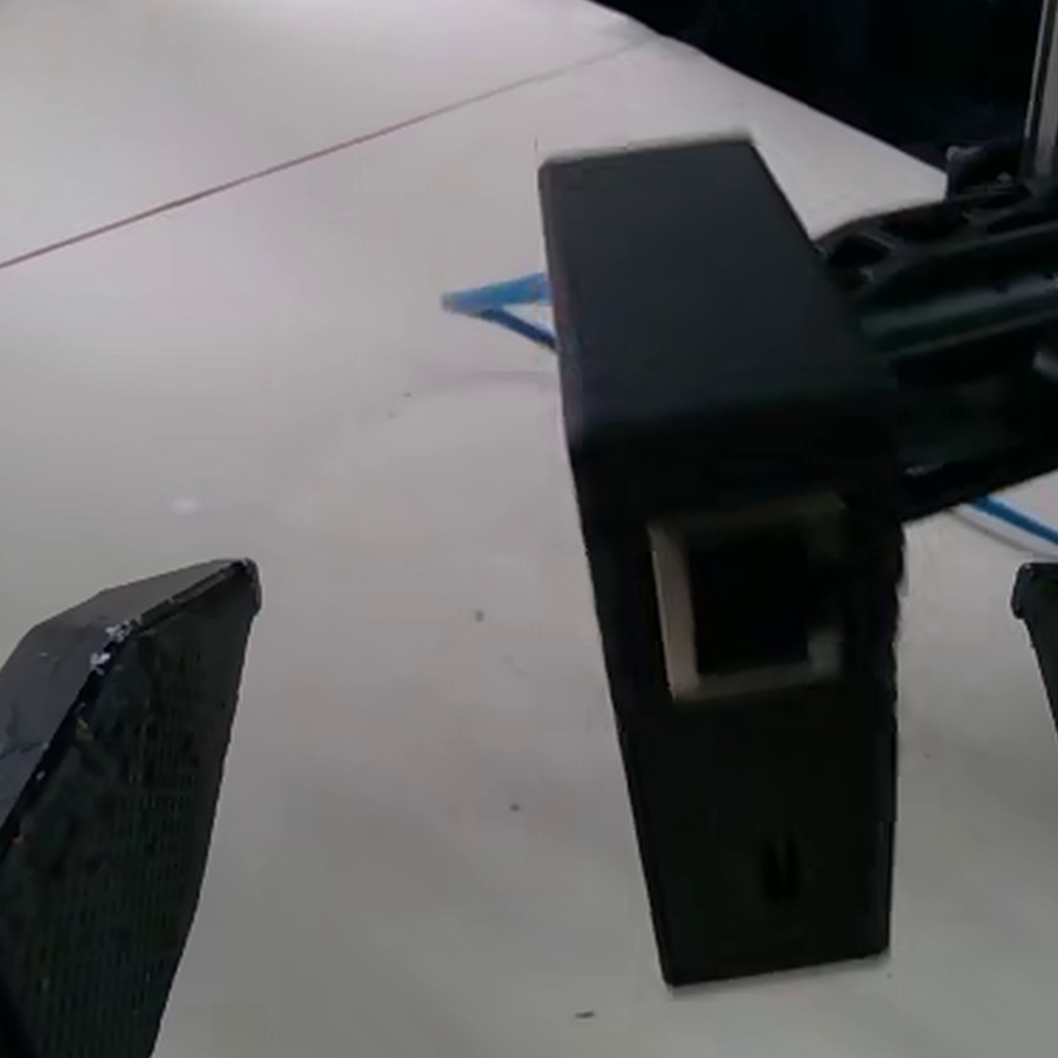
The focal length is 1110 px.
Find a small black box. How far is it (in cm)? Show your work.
Pixel: (727, 395)
Opposite edges: (593, 576), (902, 533)
Size in the image = √((902 - 593)² + (576 - 533)²) = 312 px
Actual size ≈ 2.6 cm
Depth = focal length · actual size / size in the image = 1110 · 2.6 / 312 = 9.2 cm
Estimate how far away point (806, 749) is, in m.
0.097
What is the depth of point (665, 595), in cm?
9.2
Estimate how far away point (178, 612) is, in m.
0.084
